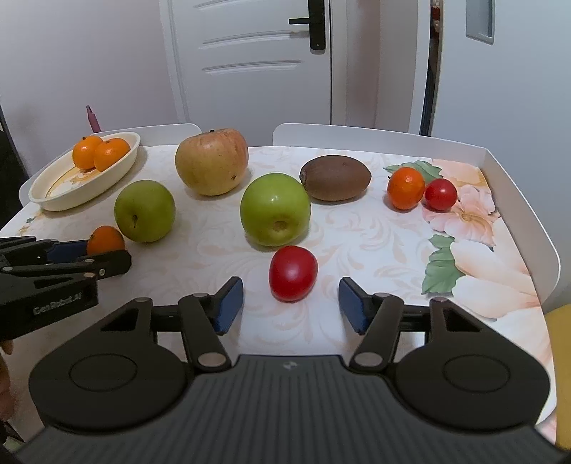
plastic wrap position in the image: no plastic wrap in this image
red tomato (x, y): column 292, row 273
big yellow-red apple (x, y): column 212, row 162
